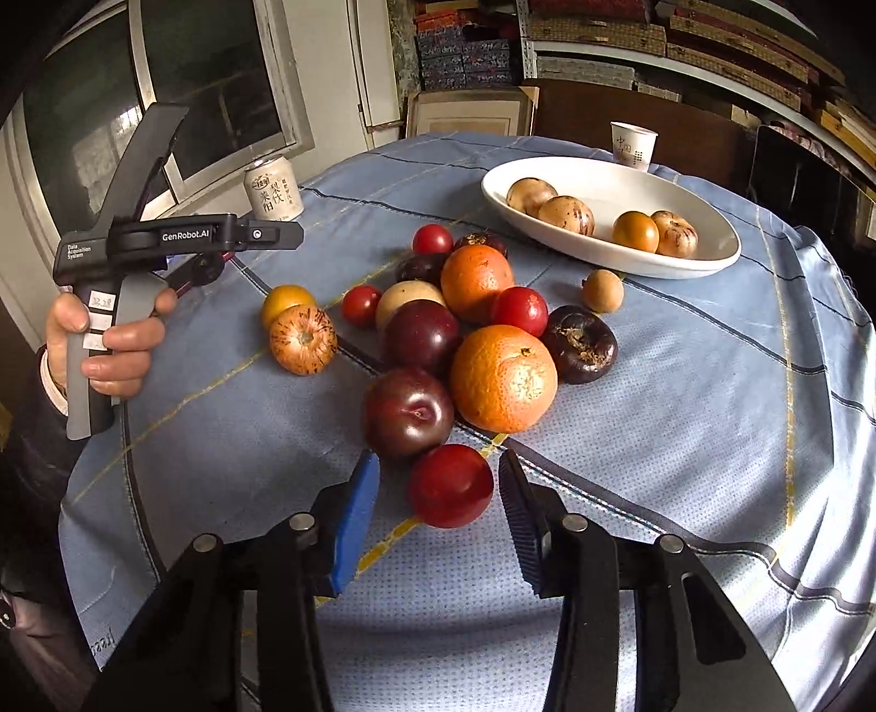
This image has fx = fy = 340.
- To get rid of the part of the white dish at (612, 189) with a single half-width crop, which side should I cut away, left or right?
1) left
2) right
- 2)
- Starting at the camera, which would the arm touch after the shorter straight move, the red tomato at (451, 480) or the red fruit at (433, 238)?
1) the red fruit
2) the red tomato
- 2)
